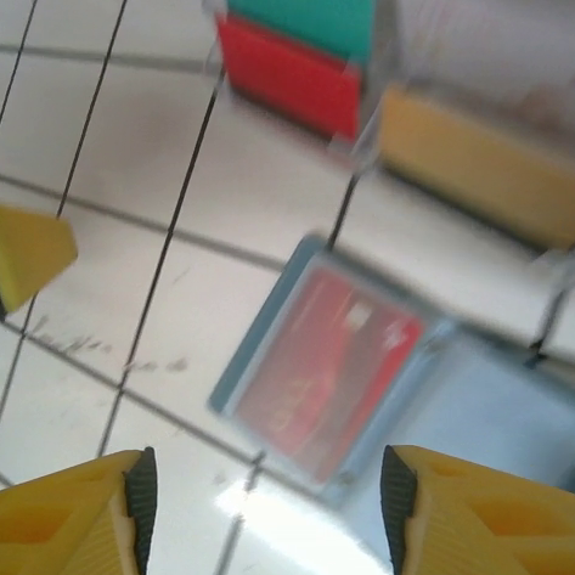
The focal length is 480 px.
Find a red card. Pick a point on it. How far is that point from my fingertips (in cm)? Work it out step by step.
Where the fingertips would meet: pixel (267, 474), depth ≈ 9.3 cm
Red card: pixel (343, 343), depth ≈ 21.6 cm
Forward = object depth - fingertip depth = 21.6 - 9.3 = 12.3 cm
Right of the fingertips ≈ 3.7 cm
Down from the fingertips ≈ -1.3 cm
Total distance = √(forward² + right² + down²) = √(12.3² + 3.7² + (-1.3)²) = 12.9 cm
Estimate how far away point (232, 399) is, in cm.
24.1
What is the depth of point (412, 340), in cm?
20.3
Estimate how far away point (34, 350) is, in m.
0.330
